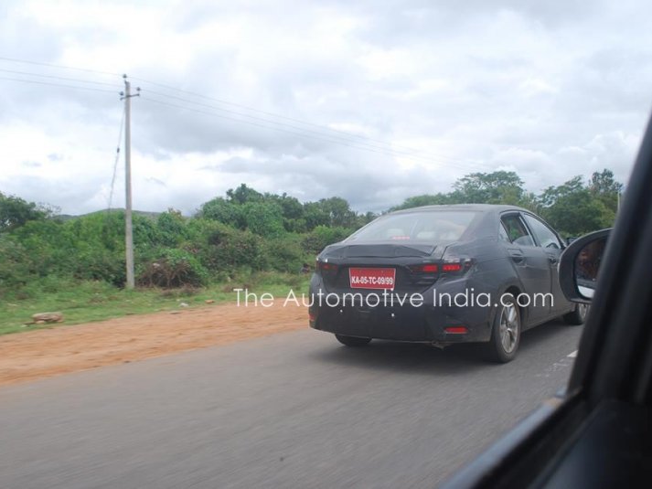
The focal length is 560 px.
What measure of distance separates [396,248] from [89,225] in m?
19.4

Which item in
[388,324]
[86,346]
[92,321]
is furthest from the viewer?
[92,321]

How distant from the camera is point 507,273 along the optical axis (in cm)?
563

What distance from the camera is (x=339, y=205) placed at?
55140 mm

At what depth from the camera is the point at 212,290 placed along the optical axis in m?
16.3

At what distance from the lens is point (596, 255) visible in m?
2.76

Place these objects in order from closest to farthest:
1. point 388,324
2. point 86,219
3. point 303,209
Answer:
1. point 388,324
2. point 86,219
3. point 303,209

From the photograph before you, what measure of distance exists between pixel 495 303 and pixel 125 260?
608 inches

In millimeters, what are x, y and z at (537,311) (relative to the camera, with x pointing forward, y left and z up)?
(6272, -2389, -754)

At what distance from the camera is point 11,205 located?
82.4ft

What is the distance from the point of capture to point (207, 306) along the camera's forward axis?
483 inches

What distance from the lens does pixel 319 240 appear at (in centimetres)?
3059

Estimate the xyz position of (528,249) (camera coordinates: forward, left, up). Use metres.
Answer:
(6.30, -2.30, -0.06)

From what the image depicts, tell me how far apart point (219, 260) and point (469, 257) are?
16.6 metres

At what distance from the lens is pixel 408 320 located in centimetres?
512

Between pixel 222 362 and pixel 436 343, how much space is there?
2.39m

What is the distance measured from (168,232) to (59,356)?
1783 centimetres

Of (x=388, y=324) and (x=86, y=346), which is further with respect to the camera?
(x=86, y=346)

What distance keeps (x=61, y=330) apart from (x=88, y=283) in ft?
22.8

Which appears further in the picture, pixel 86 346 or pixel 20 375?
pixel 86 346

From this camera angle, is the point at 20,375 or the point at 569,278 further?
the point at 20,375

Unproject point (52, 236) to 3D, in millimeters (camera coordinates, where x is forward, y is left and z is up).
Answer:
(19780, 9583, 289)

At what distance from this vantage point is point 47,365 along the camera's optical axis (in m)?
6.36
